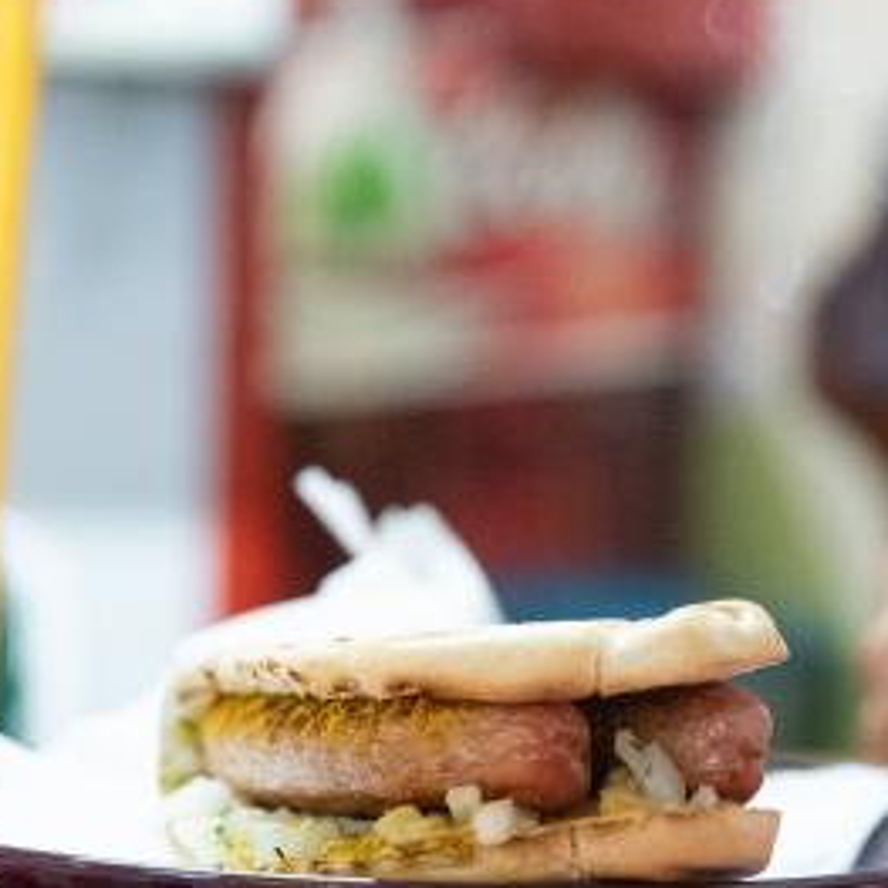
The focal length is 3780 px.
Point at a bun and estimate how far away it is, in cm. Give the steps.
Pixel: (460, 855)
Edges: (170, 835), (771, 849)
Span in pixels = √((771 − 170)² + (849 − 835)²) = 601 px
Physical span ≈ 12.3 cm
Depth = focal length × physical span / span in pixels = 3780 × 12.3 / 601 = 77.4 cm
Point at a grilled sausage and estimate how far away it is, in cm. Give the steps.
Pixel: (393, 751)
Edges: (200, 747), (585, 758)
Span in pixels = √((585 − 200)² + (758 − 747)²) = 385 px
Physical span ≈ 7.8 cm
Depth = focal length × physical span / span in pixels = 3780 × 7.8 / 385 = 76.6 cm
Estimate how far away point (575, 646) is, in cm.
76.2
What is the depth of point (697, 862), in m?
0.777
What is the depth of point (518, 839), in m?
0.765
